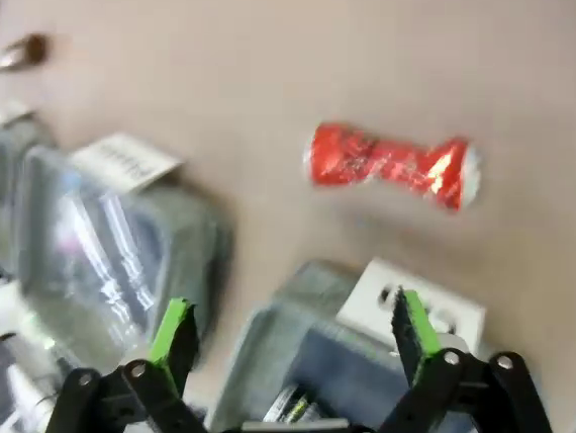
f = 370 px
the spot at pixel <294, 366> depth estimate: 14.3 in
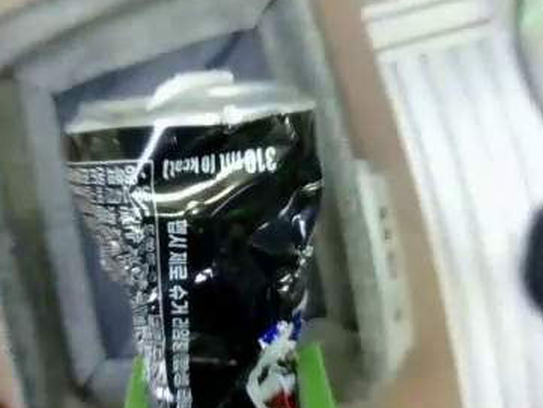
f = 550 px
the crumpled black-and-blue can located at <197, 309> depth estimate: 4.2 in
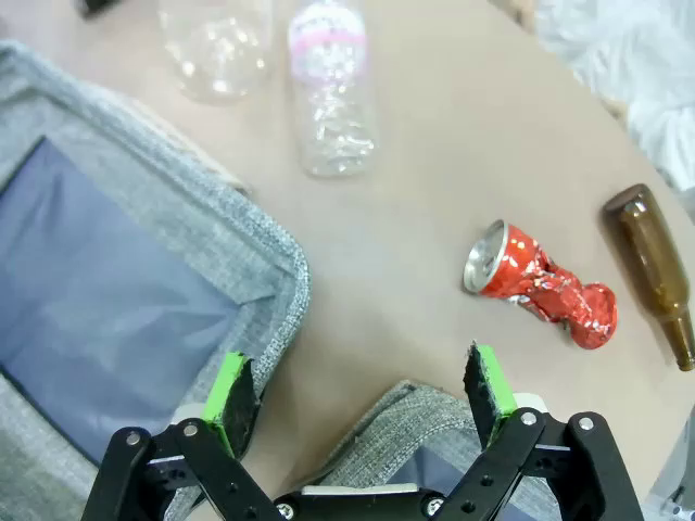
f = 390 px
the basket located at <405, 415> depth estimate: 9.4 in
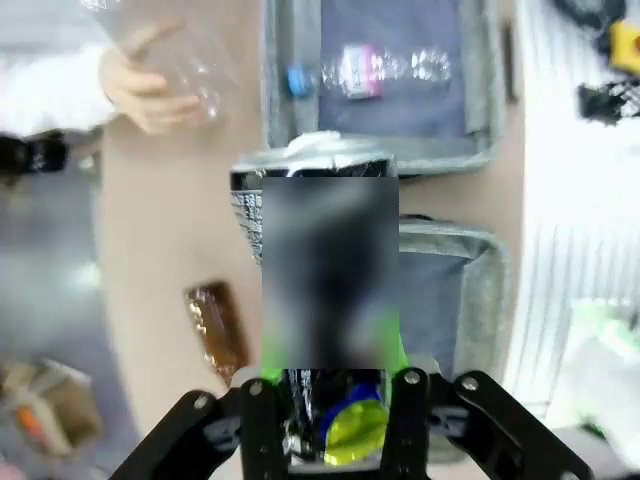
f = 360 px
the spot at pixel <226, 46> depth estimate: 16.3 in
